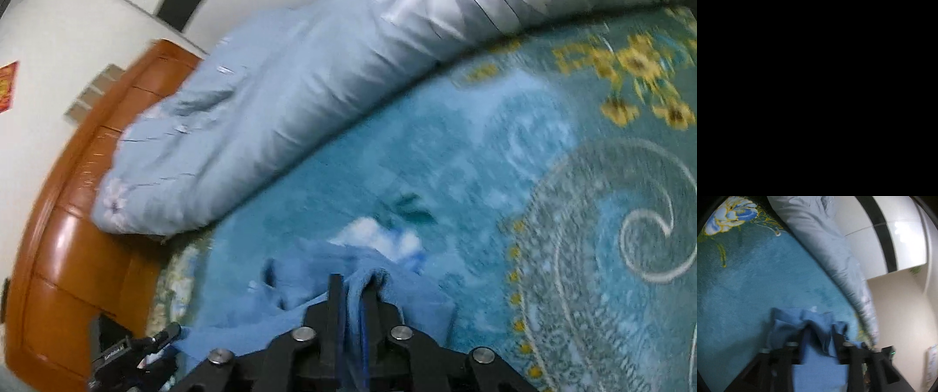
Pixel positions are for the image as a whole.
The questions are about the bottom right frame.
**Please tell me the depth of the surface at 859,337 as seen from the camera.
[A] 50.9 cm
[B] 108.6 cm**
[A]

**Please tell me the depth of the surface at 787,258 as seen from the camera.
[A] 36.4 cm
[B] 18.8 cm
[C] 9.8 cm**
[B]

**Please tell me the depth of the surface at 776,312 as seen from the camera.
[A] 14.2 cm
[B] 25.2 cm**
[A]

